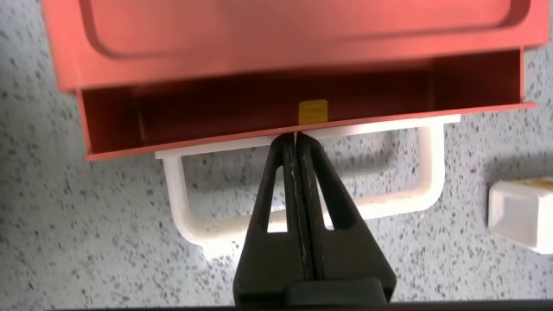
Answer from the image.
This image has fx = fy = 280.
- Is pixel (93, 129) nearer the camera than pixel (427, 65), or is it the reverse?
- Pixel (93, 129)
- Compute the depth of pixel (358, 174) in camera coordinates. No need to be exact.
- About 8 inches
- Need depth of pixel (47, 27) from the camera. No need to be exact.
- About 4 inches
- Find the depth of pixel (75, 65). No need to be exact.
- About 4 inches
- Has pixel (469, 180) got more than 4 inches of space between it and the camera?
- Yes
